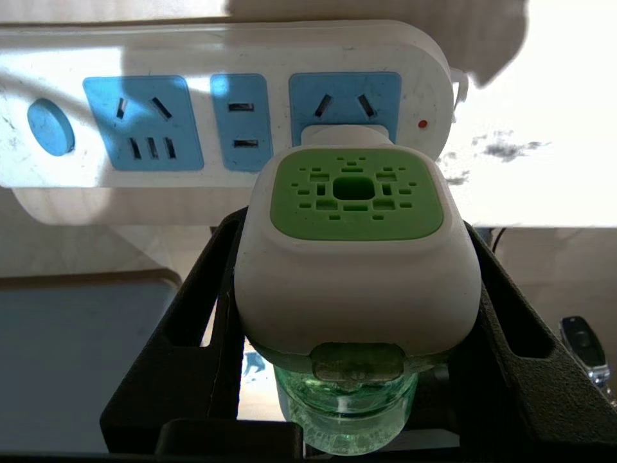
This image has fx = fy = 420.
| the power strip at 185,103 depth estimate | 13.0 cm. |
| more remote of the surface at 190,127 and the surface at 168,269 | The surface at 168,269. |
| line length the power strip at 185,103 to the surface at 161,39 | 1.9 cm. |
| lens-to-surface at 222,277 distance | 10.2 cm. |
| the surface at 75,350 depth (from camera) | 109.0 cm. |
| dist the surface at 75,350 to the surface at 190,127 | 117.2 cm. |
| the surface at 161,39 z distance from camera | 12.3 cm. |
